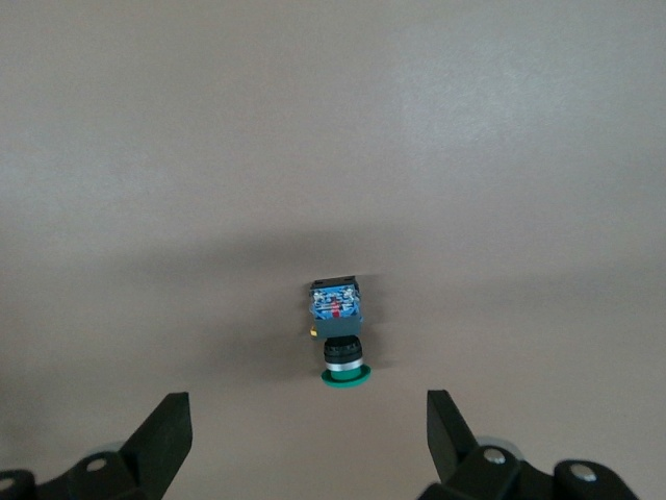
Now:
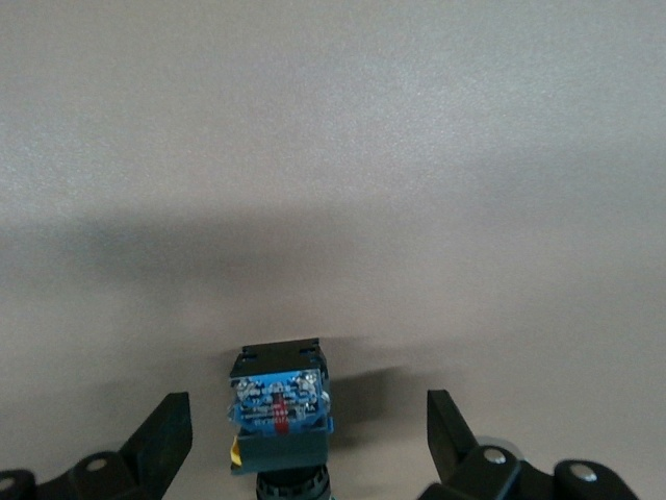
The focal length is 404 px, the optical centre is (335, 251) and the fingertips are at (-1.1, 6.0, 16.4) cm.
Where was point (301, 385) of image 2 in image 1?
[345, 293]
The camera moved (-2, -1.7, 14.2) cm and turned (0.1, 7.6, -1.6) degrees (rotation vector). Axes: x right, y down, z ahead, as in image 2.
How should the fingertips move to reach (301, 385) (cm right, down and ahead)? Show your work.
In image 1: (345, 293)
Lens distortion: small
With the camera's turn undone = (345, 293) rotated by (-0.1, -7.6, 1.6) degrees = (290, 293)
Shift in y = 293 - 385 = -92 px
Pixels from centre = 293 - 251 = 42 px
Depth = (focal length · move down - pixels from centre · move ahead) / shift = (404 · (-1.7) - 42 · 14.2) / (-92) = (-686.8 - 596.4) / (-92) = -1283.2 / (-92) = 13.9 cm
Right of the camera = (x - centre x) · depth / focal length = (301 - 335) · 13.9 / 404 = -1.2 cm
Down from the camera = (y - centre y) · depth / focal length = (385 - 251) · 13.9 / 404 = 4.6 cm
Offset = (right, down, depth) - fingertips = (-1.2, 4.6, 13.9) - (-1.1, 6.0, 16.4) = (-0.1, -1.4, -2.5) cm
Between the fingers? maybe
